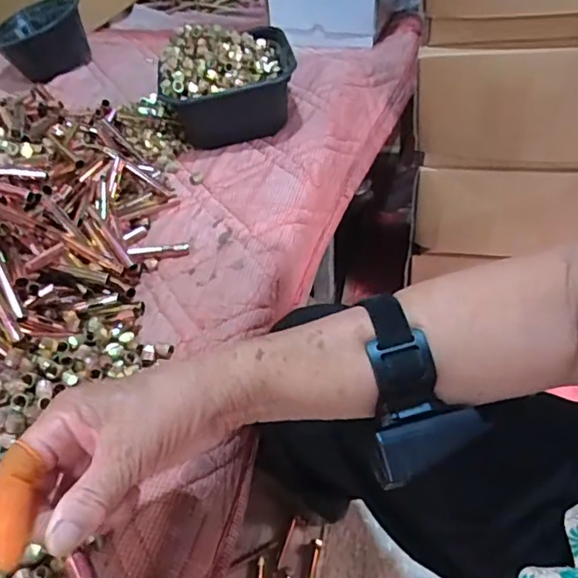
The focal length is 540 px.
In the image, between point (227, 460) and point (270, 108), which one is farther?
point (270, 108)

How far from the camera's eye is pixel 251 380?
308mm

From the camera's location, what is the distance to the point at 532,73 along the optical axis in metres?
0.69

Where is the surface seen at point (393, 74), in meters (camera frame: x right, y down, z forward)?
(0.148, -0.306, 0.789)

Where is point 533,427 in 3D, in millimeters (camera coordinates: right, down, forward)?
(186, 106, 414)

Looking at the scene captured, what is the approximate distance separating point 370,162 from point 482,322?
48.2cm

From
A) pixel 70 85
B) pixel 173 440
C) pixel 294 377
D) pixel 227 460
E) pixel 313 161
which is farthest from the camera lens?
pixel 70 85

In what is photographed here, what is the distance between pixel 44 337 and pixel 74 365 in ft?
0.12

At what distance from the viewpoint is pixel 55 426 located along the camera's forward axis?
0.895 ft

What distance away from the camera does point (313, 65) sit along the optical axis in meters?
0.79

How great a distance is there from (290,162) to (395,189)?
588 millimetres

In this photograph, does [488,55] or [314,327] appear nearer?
[314,327]

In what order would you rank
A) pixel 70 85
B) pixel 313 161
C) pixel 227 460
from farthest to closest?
pixel 70 85 > pixel 313 161 > pixel 227 460

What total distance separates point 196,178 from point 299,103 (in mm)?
191

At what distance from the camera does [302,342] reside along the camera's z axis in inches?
12.66

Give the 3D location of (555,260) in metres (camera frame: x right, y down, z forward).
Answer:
(0.164, -0.017, 0.339)

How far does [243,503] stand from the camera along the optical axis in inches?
18.12

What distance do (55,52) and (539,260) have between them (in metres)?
0.80

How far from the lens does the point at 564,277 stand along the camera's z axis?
1.080 feet

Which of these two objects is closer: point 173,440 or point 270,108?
point 173,440

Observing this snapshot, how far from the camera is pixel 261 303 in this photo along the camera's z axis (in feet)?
1.64

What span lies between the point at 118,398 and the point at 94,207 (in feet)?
1.00

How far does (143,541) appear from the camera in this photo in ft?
1.16
